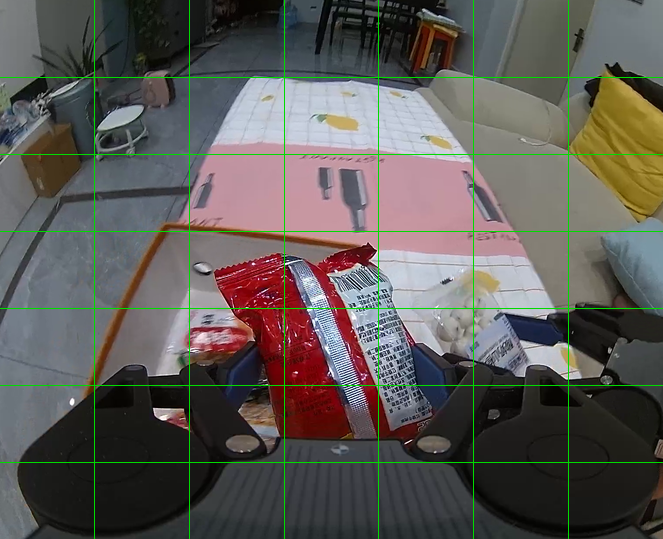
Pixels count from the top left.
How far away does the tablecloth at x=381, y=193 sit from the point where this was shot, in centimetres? roughly 55.0 centimeters
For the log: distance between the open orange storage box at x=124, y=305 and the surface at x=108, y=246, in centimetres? roughly 89.3 centimeters
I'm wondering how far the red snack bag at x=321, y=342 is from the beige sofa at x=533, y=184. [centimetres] roughly 75.6 centimeters
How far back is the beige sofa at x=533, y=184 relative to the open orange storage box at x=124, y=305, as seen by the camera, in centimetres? roughly 42.0 centimeters
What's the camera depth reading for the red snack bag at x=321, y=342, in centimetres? roughly 13.3 centimeters
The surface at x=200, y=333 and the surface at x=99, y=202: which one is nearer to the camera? the surface at x=200, y=333
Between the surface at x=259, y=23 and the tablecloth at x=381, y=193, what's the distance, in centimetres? roughly 487.4 centimeters
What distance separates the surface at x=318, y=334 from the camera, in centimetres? roughly 13.4 centimeters
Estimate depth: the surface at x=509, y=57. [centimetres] roughly 182.3 centimeters
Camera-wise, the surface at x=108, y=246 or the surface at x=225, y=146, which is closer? the surface at x=225, y=146
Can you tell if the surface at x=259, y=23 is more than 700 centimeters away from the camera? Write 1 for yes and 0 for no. 0
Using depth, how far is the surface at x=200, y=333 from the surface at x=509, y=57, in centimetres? roughly 271.7 centimeters
